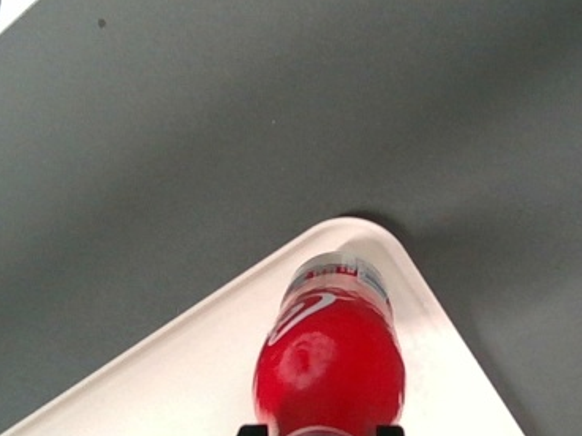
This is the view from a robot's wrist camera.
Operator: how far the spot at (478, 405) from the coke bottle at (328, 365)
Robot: approximately 17.6 cm
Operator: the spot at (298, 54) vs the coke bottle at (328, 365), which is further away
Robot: the spot at (298, 54)
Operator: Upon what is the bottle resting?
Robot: On a pale tray.
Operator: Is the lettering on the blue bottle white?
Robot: The bottle is red, not blue.
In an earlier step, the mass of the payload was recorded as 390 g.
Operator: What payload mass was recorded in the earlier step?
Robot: The recorded payload mass was 390 g.
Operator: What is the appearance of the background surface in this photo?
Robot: It is a plain, dark grey surface.
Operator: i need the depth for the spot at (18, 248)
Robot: approximately 35.8 cm
